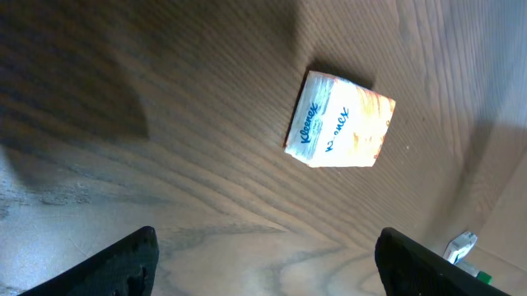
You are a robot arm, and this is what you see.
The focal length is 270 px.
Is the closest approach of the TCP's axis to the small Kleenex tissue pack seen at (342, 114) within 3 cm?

no

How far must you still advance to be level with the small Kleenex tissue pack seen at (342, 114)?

3.0 in from the fingertips.

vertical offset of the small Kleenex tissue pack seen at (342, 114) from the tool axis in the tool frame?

It's 0.8 in up in the gripper's frame.

